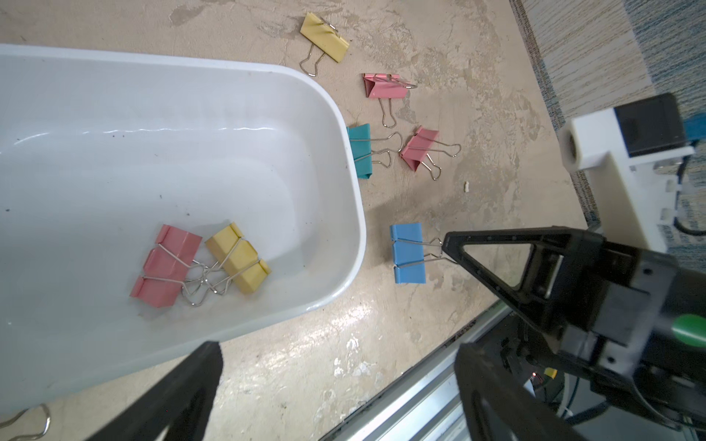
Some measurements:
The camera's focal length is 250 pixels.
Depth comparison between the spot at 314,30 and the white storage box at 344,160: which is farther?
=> spot at 314,30
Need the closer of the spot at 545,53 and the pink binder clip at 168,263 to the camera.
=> pink binder clip at 168,263
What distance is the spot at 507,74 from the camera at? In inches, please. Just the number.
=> 15.8
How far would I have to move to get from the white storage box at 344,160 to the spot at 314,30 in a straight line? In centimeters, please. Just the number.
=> 15.1
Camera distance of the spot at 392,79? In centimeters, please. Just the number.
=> 28.9
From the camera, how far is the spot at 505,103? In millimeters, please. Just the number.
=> 388
